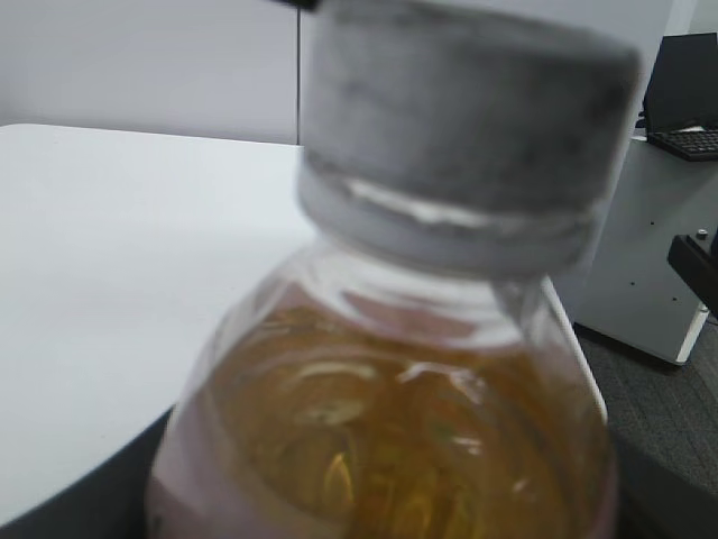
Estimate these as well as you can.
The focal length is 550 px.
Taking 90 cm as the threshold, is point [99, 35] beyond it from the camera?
no
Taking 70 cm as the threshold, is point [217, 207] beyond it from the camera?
no
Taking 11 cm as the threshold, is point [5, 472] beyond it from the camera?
yes
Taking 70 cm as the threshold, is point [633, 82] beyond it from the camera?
no
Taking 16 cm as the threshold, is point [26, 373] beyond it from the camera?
yes
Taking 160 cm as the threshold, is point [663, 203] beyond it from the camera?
no
